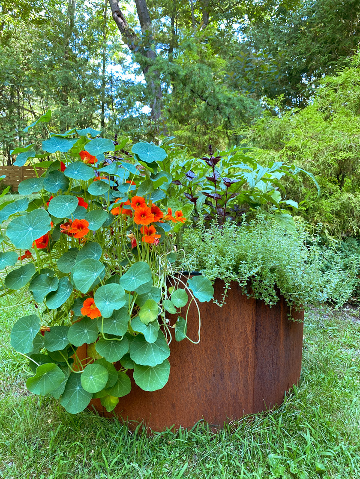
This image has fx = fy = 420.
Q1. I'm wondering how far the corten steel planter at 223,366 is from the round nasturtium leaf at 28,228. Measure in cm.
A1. 59.8 cm.

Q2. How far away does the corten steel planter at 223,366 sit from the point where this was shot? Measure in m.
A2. 1.090 m.

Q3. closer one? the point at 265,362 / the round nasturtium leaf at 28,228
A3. The round nasturtium leaf at 28,228.

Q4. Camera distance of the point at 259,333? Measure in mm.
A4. 1111 mm.

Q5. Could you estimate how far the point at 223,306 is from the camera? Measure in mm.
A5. 1087 mm.

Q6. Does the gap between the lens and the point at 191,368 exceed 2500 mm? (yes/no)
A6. No.

